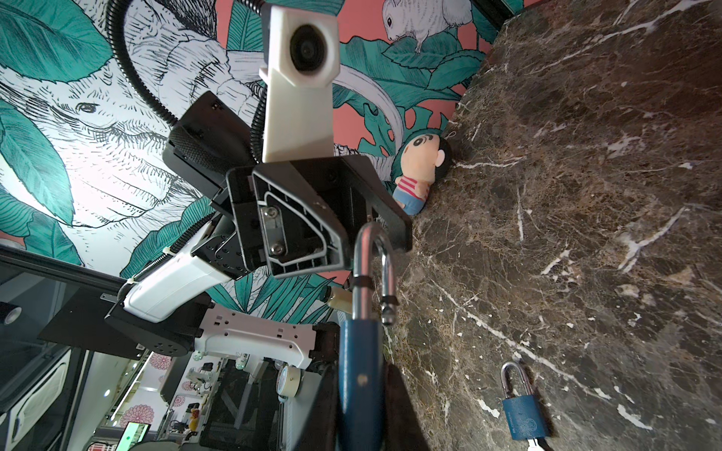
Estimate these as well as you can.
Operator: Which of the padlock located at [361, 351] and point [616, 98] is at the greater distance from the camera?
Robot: point [616, 98]
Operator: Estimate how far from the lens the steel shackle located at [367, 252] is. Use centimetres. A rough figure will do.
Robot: 9
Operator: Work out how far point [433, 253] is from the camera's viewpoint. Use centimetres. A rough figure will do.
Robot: 51
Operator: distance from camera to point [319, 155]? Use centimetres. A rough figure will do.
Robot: 17
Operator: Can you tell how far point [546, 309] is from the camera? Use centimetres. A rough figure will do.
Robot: 30
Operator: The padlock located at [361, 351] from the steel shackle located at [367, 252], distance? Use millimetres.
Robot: 30
